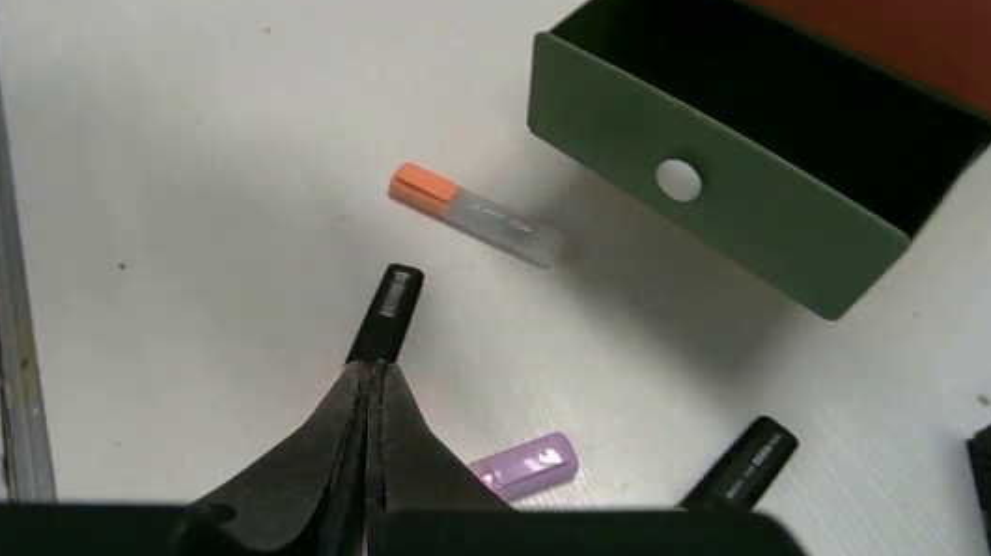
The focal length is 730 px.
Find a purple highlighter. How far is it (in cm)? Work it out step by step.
Pixel: (540, 465)
Endpoints: (517, 447), (534, 492)
Span in the image = √((534 - 517)² + (492 - 447)²) = 48 px
True span ≈ 2.4 cm
Distance = focal length · true span / span in the image = 730 · 2.4 / 48 = 36.5 cm
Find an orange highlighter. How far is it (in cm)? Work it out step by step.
Pixel: (415, 185)
Endpoints: (393, 175), (557, 254)
Span in the image = √((557 - 393)² + (254 - 175)²) = 182 px
True span ≈ 11.5 cm
Distance = focal length · true span / span in the image = 730 · 11.5 / 182 = 46.1 cm
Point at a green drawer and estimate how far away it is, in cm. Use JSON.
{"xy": [822, 159], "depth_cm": 37.4}
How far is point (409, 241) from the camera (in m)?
0.463
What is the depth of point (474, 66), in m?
0.542
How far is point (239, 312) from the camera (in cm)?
44.3
